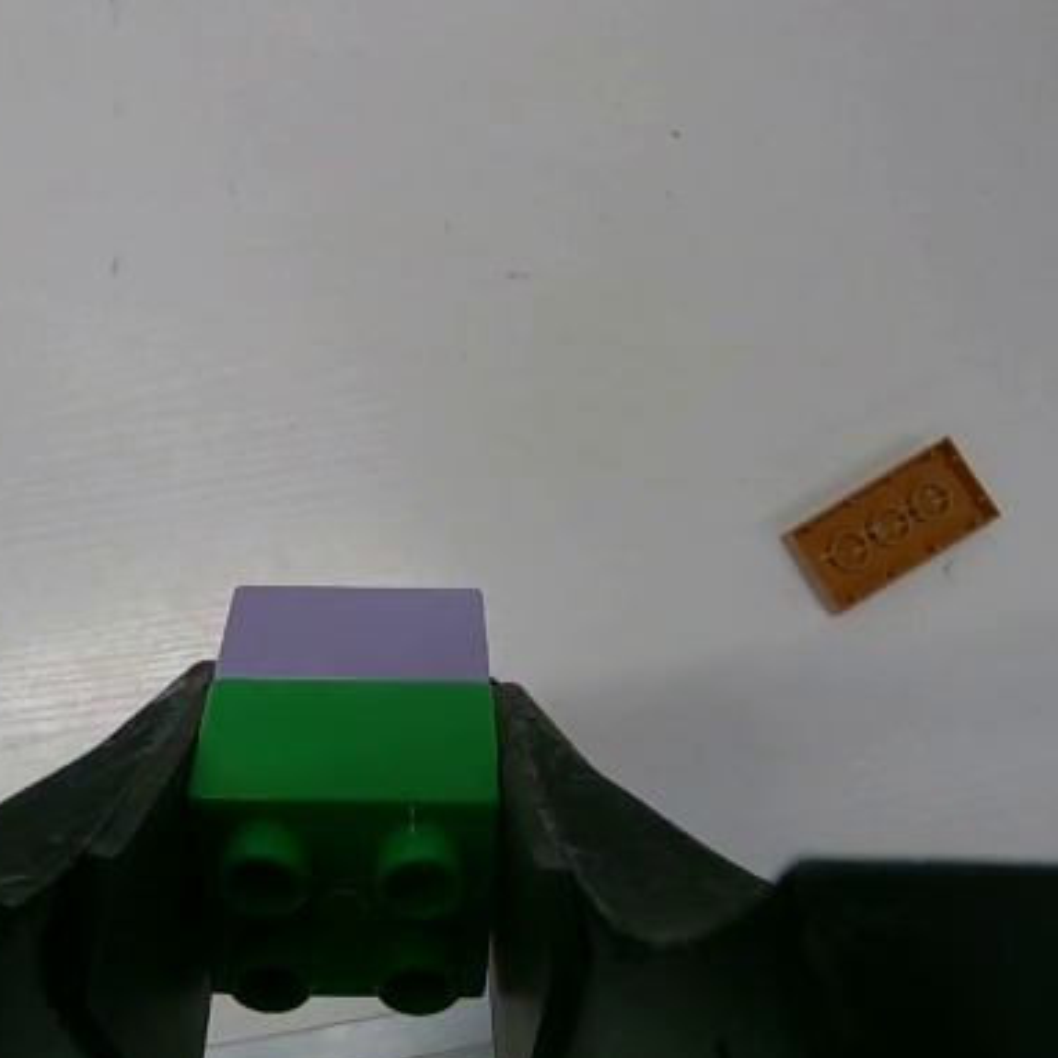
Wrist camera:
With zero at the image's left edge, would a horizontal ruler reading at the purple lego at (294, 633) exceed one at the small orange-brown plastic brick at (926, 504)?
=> No
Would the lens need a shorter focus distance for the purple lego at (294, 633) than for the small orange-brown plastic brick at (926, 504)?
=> Yes
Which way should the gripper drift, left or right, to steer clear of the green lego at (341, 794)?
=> Right
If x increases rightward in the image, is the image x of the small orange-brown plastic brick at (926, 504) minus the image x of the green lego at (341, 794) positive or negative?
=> Positive
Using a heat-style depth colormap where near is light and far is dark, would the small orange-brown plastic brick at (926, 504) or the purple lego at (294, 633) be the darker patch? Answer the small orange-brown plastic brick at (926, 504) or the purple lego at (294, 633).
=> The small orange-brown plastic brick
